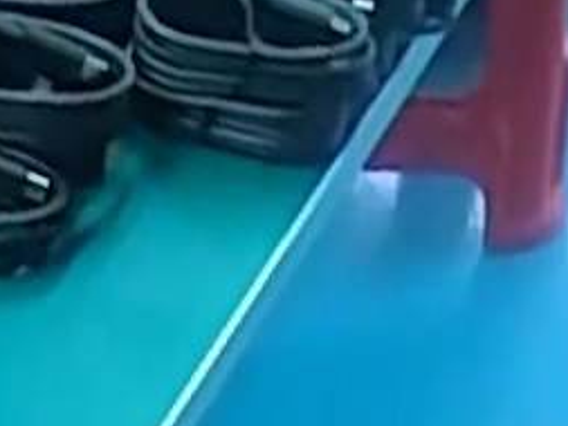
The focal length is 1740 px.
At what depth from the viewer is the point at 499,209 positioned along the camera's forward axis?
5.034ft

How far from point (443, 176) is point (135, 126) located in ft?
3.154

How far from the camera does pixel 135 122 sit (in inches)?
21.69

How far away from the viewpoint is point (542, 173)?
1.528 metres

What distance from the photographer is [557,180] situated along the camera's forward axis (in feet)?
5.053

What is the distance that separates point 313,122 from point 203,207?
0.044m

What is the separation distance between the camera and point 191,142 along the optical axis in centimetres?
55.0

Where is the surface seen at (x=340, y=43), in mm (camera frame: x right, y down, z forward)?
(17, -52, 534)

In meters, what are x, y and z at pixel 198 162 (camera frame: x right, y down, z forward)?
(-0.027, -0.016, 0.544)

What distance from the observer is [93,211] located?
52.1 centimetres

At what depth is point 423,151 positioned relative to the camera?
1462mm

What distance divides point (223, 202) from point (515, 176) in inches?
39.80

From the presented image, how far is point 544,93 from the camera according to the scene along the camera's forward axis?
150.6 centimetres

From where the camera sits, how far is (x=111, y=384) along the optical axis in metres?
0.509

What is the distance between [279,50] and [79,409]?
12.3 cm

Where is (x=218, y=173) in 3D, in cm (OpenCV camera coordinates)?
(-2.0, -1.2, 54.3)
